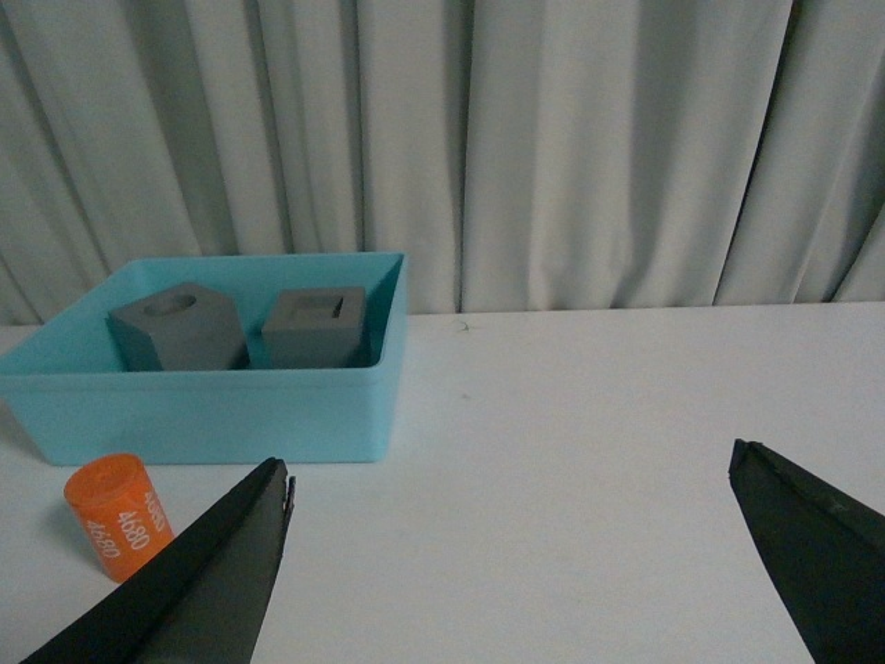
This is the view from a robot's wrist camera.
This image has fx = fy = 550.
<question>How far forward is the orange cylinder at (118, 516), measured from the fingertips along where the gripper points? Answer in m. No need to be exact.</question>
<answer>About 0.17 meters along the axis.</answer>
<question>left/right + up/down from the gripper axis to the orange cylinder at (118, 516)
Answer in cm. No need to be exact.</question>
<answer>You'd move 21 centimeters to the left and 20 centimeters down.</answer>
